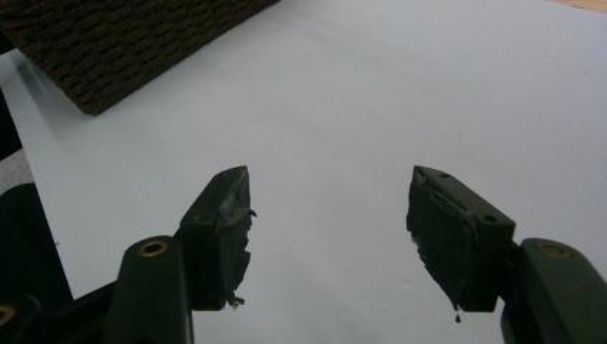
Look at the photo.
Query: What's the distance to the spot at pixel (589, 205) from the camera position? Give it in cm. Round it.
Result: approx. 20 cm
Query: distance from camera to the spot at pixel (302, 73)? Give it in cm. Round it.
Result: approx. 32 cm
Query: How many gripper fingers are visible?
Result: Two gripper fingers are visible.
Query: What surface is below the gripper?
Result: It is a plain, smooth white surface.
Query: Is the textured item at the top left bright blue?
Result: No, it's dark brown.
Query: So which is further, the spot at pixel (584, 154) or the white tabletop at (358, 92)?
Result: the white tabletop at (358, 92)
